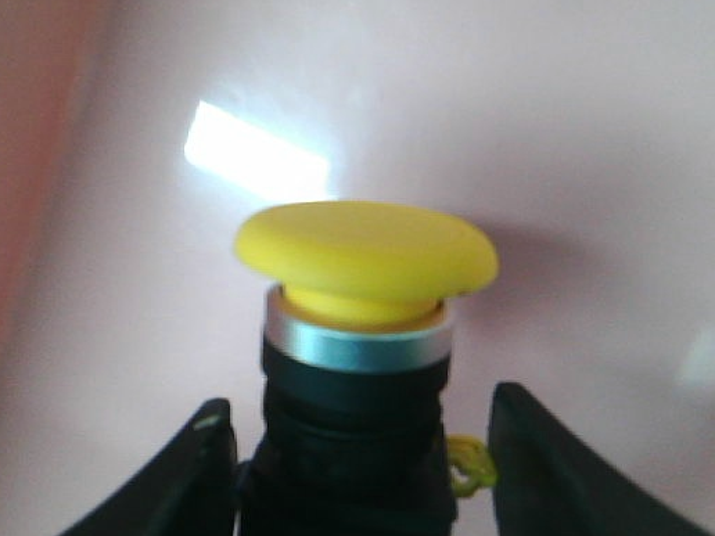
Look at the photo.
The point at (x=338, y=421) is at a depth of 95 millimeters.
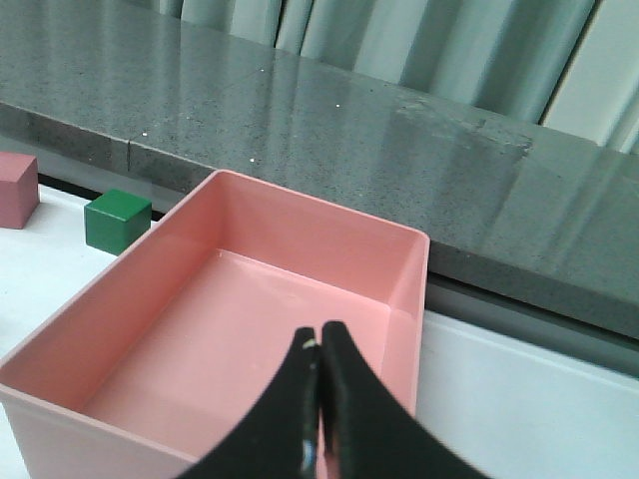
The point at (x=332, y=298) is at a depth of 540 millimeters.
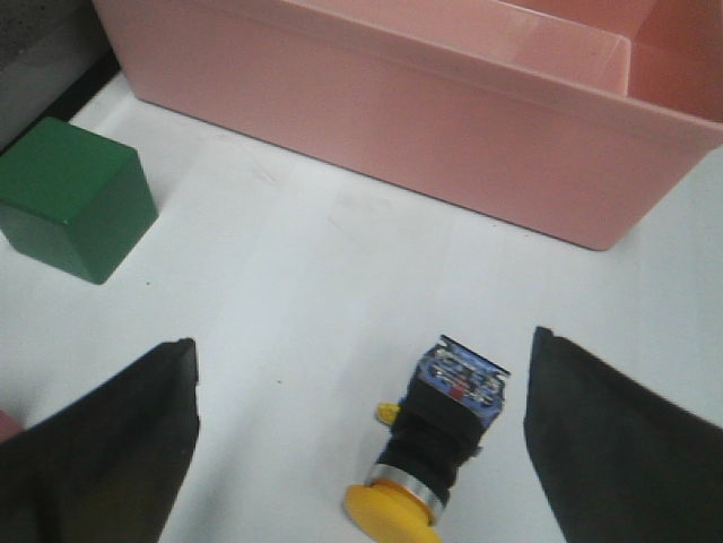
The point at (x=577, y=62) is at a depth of 392 millimeters.
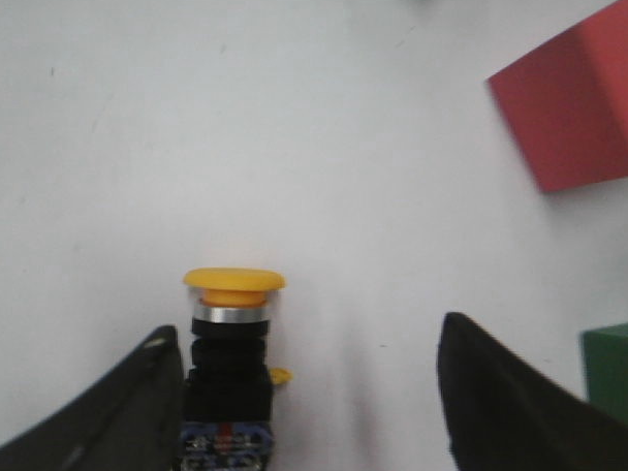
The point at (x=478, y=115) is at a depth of 217 millimeters.
